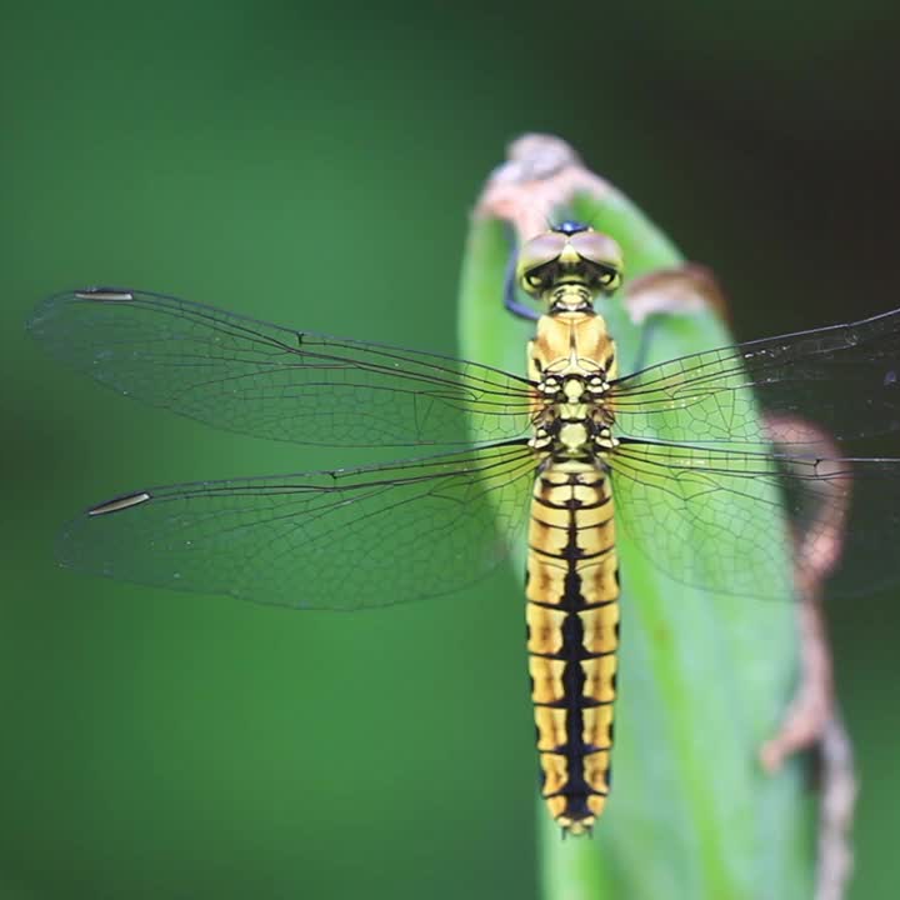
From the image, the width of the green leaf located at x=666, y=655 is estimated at 1.6 cm.
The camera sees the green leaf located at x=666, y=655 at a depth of 11.0 cm.
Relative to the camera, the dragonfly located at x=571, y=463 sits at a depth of 11.4 cm.
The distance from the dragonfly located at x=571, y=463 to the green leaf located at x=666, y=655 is 1.3 cm.
